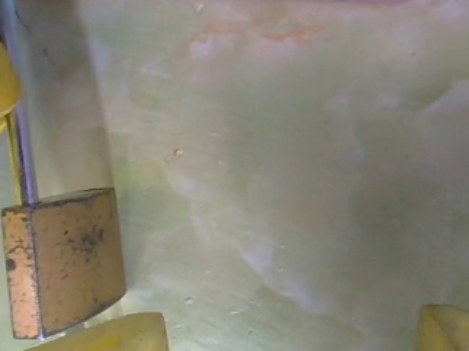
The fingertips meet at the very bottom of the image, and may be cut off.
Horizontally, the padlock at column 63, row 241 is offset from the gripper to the left.
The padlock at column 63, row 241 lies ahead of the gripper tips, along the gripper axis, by 0.03 m.
